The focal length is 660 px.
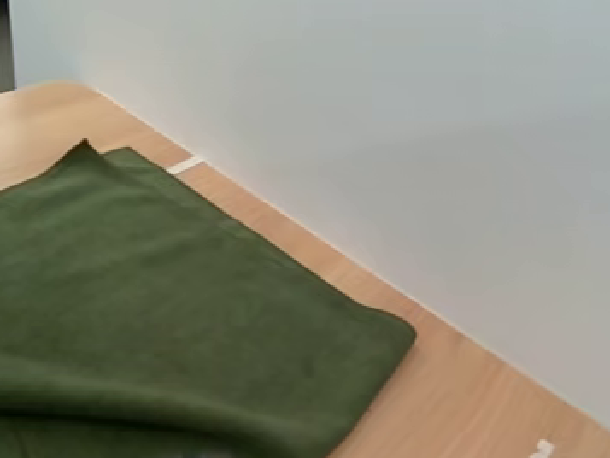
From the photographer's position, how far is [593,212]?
1.663 ft

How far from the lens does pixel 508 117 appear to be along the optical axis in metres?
0.52

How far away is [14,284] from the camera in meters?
0.52

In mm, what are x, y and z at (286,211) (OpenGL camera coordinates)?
(-20, 17, -693)

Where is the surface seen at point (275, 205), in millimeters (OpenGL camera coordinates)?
(-31, 23, -699)

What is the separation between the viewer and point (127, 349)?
49.9 cm

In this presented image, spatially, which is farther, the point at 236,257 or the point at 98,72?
the point at 98,72

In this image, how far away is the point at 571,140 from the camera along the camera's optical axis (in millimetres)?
498

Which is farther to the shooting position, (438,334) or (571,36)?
(438,334)

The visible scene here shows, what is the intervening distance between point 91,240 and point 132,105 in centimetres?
24.4

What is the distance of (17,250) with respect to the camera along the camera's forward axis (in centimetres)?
55.2

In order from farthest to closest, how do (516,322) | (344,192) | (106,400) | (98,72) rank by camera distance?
(98,72) > (344,192) > (516,322) > (106,400)

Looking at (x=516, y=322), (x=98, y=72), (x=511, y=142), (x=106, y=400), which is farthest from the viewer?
(x=98, y=72)

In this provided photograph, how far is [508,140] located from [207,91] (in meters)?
0.32

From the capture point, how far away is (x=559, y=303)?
55.0cm

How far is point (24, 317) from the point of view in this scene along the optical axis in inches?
19.63

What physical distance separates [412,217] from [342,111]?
0.11 meters

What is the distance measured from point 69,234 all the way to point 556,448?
0.45m

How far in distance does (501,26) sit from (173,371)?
348mm

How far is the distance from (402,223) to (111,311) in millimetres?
269

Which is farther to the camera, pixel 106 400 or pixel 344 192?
pixel 344 192

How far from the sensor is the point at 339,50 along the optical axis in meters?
0.58

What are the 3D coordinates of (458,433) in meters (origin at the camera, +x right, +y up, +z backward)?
(0.122, -0.163, -0.519)
